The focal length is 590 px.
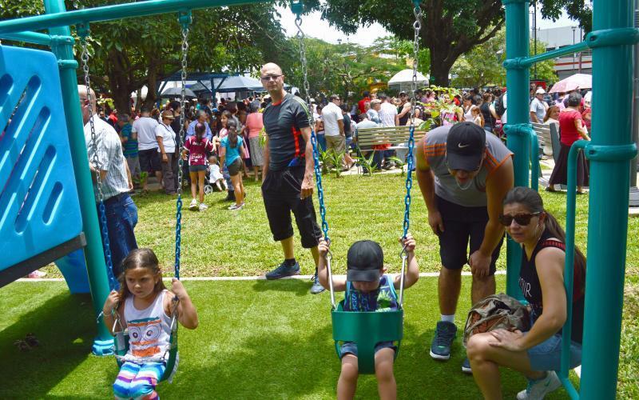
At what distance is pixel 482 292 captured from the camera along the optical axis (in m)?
3.74

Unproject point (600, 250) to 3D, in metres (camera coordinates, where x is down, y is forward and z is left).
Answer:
(0.19, 2.23, -1.06)

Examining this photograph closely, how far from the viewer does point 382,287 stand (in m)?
3.39

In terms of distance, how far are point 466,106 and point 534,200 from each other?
11582 millimetres

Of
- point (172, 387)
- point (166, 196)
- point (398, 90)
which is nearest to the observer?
point (172, 387)

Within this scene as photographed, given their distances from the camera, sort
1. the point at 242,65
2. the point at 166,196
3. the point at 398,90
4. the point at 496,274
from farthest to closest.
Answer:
the point at 398,90, the point at 242,65, the point at 166,196, the point at 496,274

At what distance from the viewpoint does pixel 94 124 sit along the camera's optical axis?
14.5ft

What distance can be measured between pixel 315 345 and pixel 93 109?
234 centimetres

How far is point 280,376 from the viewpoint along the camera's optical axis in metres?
3.95

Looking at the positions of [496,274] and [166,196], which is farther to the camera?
[166,196]

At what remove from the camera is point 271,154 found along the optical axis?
17.8 feet

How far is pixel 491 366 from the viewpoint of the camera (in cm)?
295

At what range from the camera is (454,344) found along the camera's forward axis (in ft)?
13.9

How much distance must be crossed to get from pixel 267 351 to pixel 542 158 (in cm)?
1157

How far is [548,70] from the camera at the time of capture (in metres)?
60.3

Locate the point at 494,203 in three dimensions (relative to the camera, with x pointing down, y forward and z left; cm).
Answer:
(2, 335, -100)

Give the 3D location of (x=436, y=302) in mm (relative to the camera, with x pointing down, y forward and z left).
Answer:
(875, 5047, -1005)

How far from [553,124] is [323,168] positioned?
491 centimetres

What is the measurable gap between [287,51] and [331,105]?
135 inches

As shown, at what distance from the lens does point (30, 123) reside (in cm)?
360

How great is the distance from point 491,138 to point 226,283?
11.2 ft

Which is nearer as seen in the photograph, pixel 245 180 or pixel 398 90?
pixel 245 180

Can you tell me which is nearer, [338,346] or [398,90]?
[338,346]
